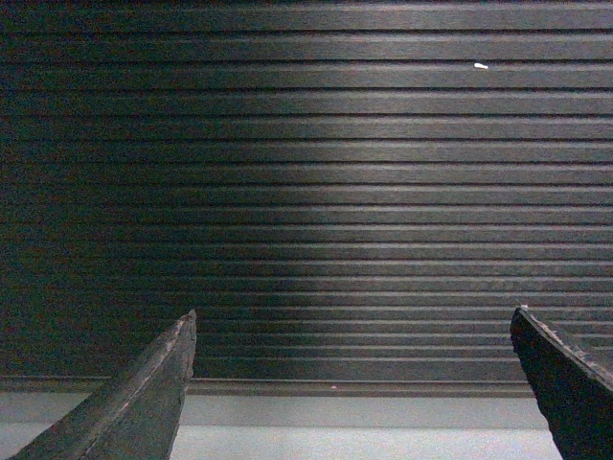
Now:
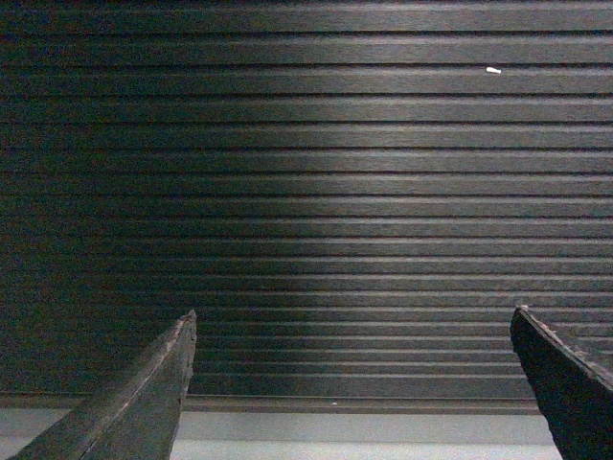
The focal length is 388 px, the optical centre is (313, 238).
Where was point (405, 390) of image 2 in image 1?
[400, 373]
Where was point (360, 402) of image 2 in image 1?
[357, 386]
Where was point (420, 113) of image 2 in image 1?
[413, 106]
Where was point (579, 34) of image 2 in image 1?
[560, 31]
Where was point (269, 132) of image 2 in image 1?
[270, 125]
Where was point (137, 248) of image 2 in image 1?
[143, 237]
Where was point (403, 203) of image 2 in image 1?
[397, 192]
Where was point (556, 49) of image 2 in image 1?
[539, 46]
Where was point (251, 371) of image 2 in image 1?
[252, 356]
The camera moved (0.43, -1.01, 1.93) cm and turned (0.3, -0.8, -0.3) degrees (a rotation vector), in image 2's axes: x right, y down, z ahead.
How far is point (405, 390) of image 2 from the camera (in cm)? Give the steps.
In image 1: (400, 373)
Lens distortion: small
Corrected for the turn = (400, 373) rotated by (-0.3, 0.8, 0.3) degrees = (405, 376)
Disparity in y = 376 - 390 = -14 px
Pixels from centre = 376 - 238 = 138 px
Depth = (focal length * move down - pixels from centre * move ahead) / disparity = (388 * (-1.01) - 138 * 1.93) / (-14) = (-391.88 - 266.34) / (-14) = -658.22 / (-14) = 47.0 cm
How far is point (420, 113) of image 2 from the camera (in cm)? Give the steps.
In image 1: (413, 106)
Lens distortion: small
Corrected for the turn = (413, 106) rotated by (-0.3, 0.8, 0.3) degrees = (419, 108)
Disparity in y = 108 - 113 = -5 px, too small to triangulate
Depth by eye ~ 32.0 cm
